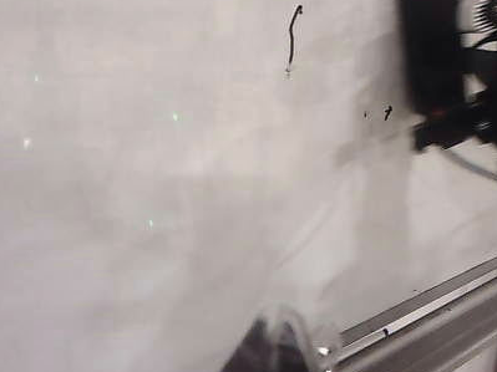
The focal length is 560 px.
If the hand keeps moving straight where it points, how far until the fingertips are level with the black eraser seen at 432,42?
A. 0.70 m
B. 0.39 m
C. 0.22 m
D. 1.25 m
B.
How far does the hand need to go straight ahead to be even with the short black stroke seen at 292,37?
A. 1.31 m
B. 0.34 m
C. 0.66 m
B.
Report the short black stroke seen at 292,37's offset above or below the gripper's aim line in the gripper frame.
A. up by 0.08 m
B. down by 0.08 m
B.
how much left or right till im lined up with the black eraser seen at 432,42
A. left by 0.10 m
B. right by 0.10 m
B.
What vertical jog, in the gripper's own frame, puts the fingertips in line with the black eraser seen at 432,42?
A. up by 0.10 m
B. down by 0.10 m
B.
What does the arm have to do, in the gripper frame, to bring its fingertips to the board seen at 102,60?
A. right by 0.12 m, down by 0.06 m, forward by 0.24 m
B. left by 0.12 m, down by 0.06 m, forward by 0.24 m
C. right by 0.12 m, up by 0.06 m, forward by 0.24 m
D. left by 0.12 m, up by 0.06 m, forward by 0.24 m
B.
